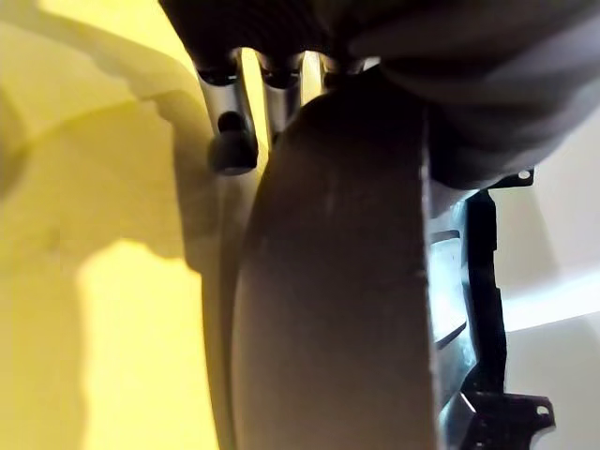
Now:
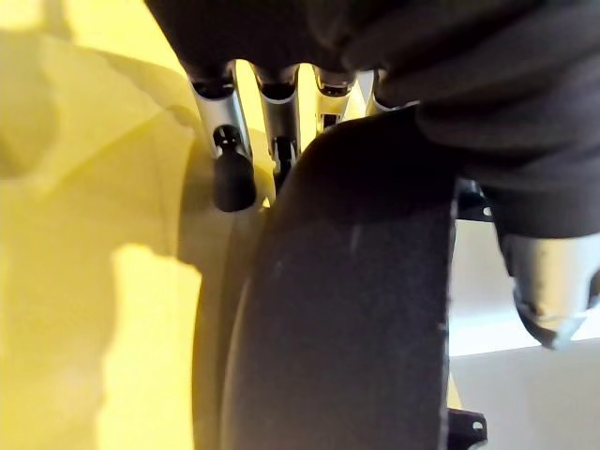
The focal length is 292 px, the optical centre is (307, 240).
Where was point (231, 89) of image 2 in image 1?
on the gripper
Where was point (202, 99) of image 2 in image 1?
on the gripper
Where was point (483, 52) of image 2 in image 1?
on the gripper
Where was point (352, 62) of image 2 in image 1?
on the gripper
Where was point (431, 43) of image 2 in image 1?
on the gripper
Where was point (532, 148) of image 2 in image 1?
on the gripper
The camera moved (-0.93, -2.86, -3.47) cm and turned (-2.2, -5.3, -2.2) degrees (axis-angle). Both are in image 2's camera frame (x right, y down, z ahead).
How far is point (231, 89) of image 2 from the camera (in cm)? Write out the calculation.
In image 1: it moves with the camera, so can't triangulate
Estimated depth ≈ 8.7 cm
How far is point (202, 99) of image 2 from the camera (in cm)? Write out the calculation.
In image 1: it moves with the camera, so can't triangulate
Estimated depth ≈ 8.8 cm
